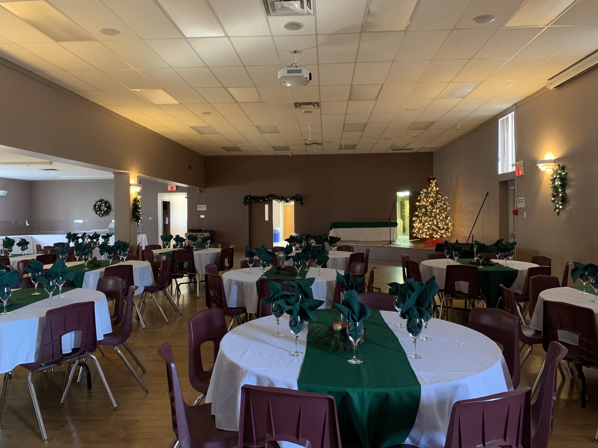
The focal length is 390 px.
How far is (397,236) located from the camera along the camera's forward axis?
15.2 meters

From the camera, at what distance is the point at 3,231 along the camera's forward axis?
1529cm

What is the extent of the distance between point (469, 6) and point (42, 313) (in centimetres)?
530

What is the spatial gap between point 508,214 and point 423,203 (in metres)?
3.86

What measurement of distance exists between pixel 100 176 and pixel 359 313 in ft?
55.1

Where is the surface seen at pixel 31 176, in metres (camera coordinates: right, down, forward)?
(-10.94, -1.94, 15.89)

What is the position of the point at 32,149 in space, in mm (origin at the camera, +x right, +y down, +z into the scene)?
(-4450, -1239, 6488)

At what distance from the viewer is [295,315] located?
211 centimetres

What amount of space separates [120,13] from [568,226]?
7.72 m

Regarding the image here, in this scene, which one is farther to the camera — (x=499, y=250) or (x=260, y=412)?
(x=499, y=250)

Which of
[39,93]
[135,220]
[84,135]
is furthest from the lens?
[135,220]

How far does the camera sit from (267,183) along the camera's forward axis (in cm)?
1566

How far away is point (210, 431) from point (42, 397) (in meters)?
2.41

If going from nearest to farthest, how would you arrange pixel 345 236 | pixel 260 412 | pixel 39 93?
pixel 260 412 < pixel 39 93 < pixel 345 236

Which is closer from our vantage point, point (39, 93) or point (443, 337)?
point (443, 337)

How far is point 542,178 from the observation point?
25.4ft

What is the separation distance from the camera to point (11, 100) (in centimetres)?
605

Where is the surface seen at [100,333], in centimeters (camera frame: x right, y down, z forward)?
(-172, 95, 336)

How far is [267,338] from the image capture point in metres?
2.31

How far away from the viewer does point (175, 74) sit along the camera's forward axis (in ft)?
21.6

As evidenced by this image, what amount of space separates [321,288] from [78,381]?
2.59m

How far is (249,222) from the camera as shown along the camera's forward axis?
51.7 ft

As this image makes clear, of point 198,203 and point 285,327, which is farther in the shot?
point 198,203
